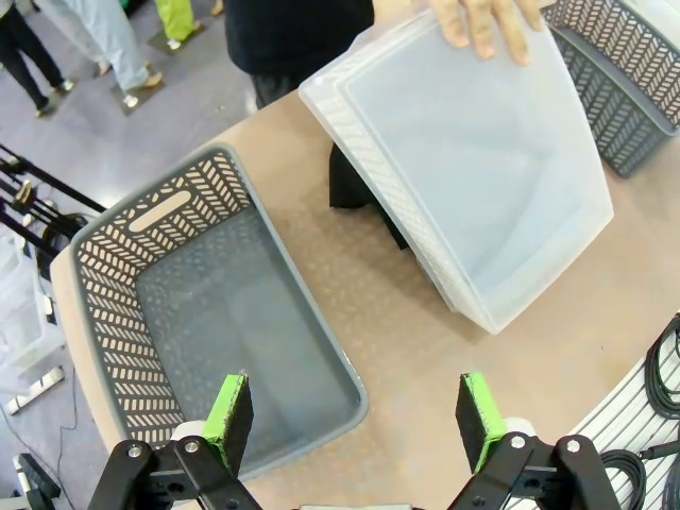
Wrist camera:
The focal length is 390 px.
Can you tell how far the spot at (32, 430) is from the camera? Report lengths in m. Its depth is about 1.264 meters.
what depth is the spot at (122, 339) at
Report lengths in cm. Close to 37.3 centimeters.
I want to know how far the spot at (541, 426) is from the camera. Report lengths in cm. 35.6 centimeters, roughly.
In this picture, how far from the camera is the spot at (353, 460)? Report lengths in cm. I'd estimate 37.3 centimeters.
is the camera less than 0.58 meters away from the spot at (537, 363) Yes
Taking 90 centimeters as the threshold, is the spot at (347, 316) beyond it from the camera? No
